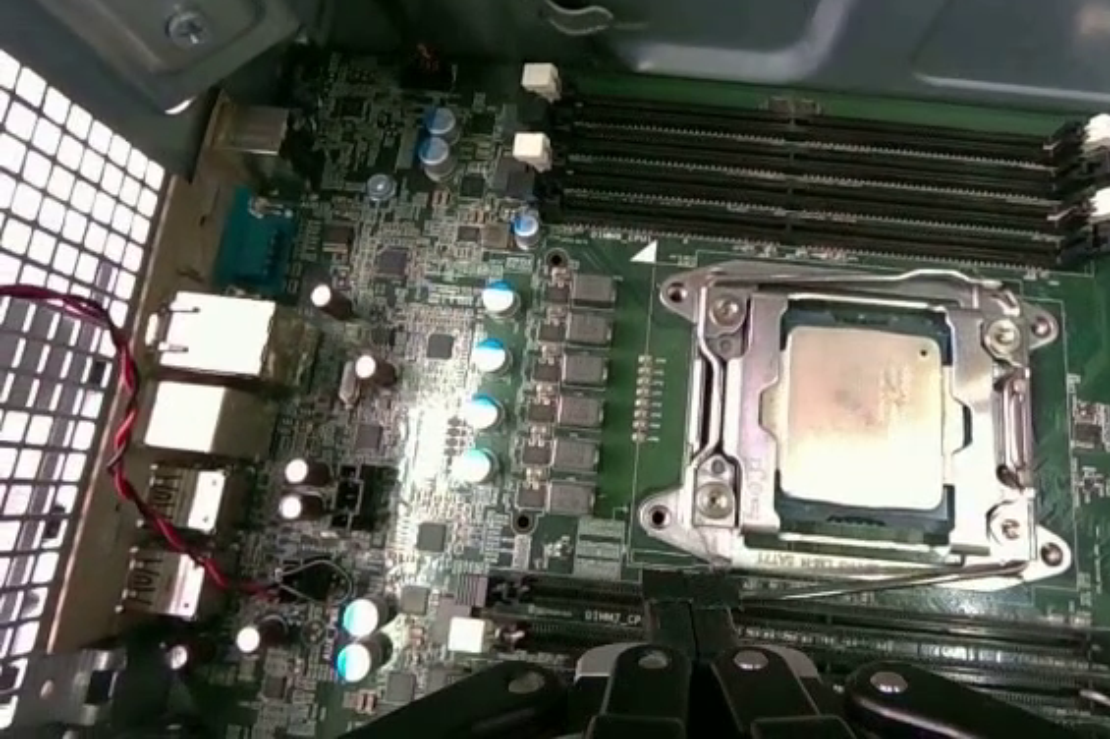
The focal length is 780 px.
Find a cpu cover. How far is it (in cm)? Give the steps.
Location: (737, 384)
Edge pixels: (850, 577), (874, 275)
Apparent size = sqrt((874 - 850)**2 + (577 - 275)**2) = 303 px
Actual size ~ 7.4 cm
Depth = focal length * actual size / apparent size = 780 * 7.4 / 303 = 19.0 cm
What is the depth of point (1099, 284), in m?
0.204
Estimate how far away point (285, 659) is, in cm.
17.8
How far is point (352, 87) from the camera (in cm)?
21.9
